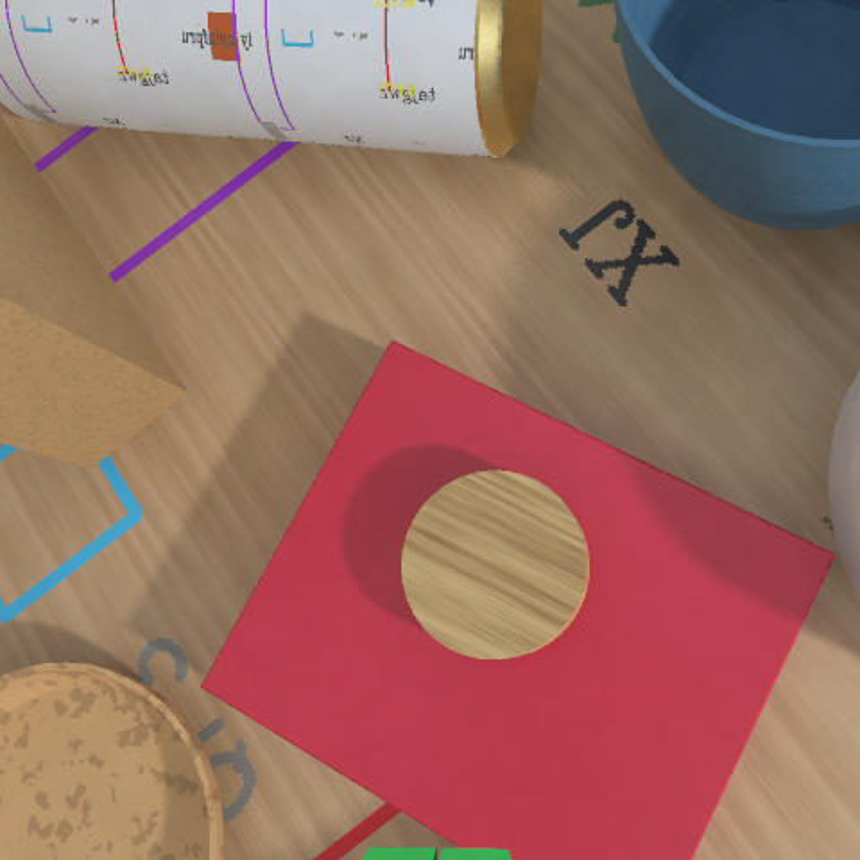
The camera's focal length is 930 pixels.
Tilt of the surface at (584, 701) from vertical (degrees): 90
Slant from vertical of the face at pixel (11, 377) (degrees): 0
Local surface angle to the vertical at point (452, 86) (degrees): 34
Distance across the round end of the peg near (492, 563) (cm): 4
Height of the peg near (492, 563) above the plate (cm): 1
